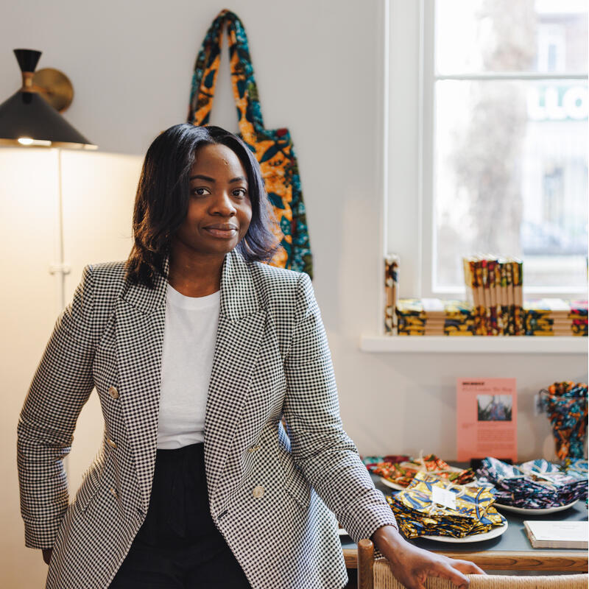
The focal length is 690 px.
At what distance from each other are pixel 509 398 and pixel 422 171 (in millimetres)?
813

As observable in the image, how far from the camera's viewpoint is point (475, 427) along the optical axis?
2117 millimetres

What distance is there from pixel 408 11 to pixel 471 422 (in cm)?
136

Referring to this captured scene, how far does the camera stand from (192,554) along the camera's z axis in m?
1.31

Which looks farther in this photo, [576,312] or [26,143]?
[576,312]

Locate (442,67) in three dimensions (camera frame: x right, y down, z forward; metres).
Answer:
(0.51, -0.78, 2.36)

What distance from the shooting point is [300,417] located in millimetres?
1392

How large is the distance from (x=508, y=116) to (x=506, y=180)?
0.22 metres

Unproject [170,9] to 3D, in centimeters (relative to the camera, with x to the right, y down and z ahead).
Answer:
(-38, -87, 210)

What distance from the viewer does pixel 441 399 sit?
221 cm

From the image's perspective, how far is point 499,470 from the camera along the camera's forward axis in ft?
6.37

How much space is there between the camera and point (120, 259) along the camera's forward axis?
2197 millimetres

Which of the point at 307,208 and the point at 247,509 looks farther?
the point at 307,208

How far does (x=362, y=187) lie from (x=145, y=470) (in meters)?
1.16

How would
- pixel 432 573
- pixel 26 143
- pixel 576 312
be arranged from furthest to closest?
pixel 576 312
pixel 26 143
pixel 432 573

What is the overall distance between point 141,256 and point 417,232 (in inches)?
48.2

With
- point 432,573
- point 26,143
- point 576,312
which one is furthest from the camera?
point 576,312

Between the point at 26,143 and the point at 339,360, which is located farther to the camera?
the point at 339,360

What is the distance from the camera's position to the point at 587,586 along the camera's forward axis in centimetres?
107

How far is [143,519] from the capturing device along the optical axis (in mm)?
1305

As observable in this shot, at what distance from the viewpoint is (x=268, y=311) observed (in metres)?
1.41

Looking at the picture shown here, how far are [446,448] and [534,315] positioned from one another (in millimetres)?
509

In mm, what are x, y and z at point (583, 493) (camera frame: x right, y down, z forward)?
(760, 524, 1811)
